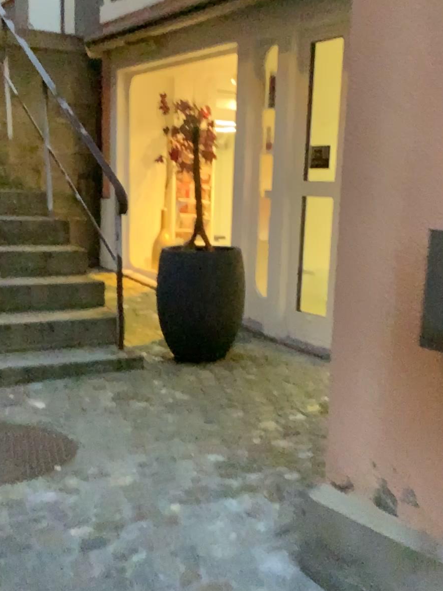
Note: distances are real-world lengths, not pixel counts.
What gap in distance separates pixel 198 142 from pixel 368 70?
2.70 m

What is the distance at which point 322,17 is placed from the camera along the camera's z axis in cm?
483

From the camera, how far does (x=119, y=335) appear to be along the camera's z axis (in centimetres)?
489

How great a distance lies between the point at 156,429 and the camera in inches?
144

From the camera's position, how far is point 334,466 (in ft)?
7.48

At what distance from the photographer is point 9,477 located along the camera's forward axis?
122 inches

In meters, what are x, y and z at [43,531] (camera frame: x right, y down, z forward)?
(-0.59, 0.79, 2.64)

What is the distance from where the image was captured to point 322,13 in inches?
189

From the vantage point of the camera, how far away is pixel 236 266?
4815 millimetres

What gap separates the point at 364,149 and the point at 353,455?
0.84m

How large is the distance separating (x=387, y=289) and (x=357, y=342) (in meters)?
0.17

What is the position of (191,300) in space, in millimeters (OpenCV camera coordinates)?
(-176, 32, 4624)

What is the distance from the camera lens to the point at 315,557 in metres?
2.42

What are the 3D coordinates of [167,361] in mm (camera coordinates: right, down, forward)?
(-317, 391, 4769)

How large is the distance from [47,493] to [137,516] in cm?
40

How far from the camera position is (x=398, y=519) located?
2120mm
